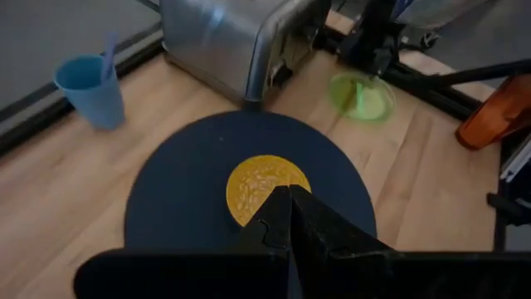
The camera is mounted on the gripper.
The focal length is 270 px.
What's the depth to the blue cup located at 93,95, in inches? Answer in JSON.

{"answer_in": 15}

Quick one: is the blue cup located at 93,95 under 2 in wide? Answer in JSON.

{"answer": false}

